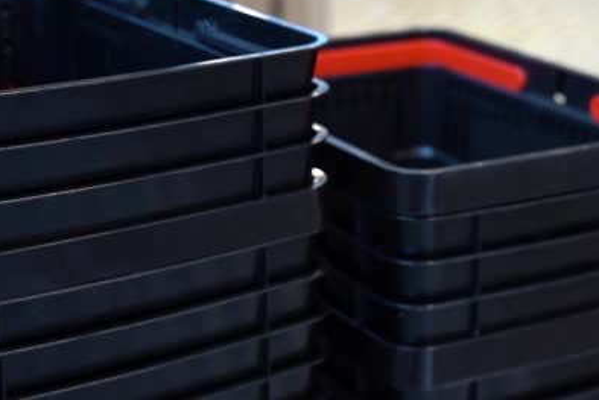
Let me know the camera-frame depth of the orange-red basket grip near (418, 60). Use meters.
Around 1.978 meters
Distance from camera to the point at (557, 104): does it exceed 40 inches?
Yes
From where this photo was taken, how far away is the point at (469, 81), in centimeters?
Around 192.9 centimeters
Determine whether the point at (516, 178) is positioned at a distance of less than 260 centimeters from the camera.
Yes
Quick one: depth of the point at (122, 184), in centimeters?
Around 139.3 centimeters
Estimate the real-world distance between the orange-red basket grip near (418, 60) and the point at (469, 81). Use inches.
Around 2.9 inches
